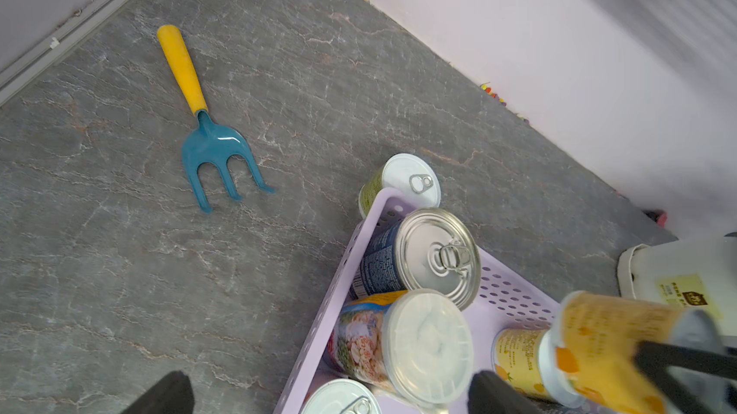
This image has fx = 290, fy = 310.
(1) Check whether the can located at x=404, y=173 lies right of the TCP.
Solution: yes
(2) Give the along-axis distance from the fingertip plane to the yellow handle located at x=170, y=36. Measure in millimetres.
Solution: about 315 mm
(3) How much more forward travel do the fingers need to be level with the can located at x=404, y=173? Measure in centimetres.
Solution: about 25.1 cm
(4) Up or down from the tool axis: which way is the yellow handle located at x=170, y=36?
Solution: up
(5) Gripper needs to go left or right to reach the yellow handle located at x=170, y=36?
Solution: left
